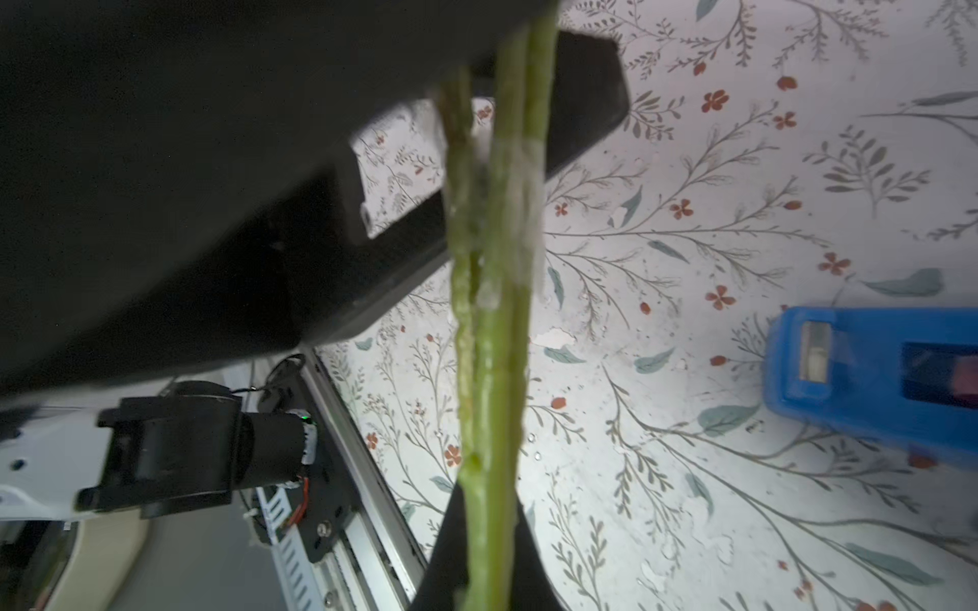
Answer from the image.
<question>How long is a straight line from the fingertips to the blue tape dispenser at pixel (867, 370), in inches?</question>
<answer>around 6.9 in</answer>
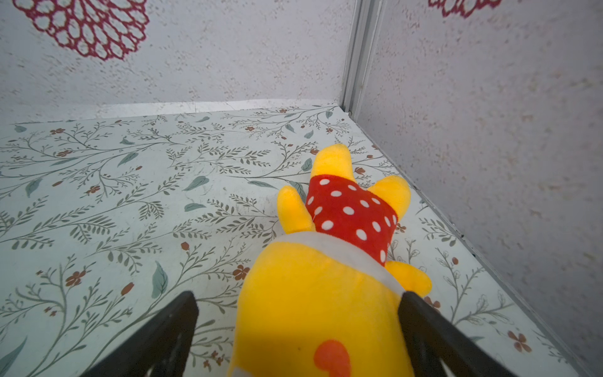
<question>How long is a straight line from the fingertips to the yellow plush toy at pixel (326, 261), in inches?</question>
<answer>around 0.9 in</answer>
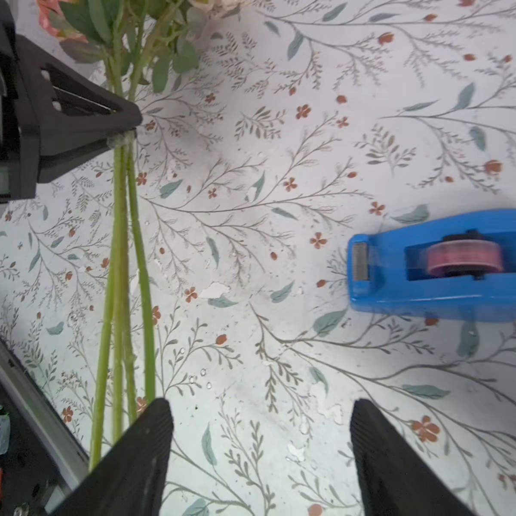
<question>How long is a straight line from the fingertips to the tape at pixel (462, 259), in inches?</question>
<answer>around 5.6 in</answer>
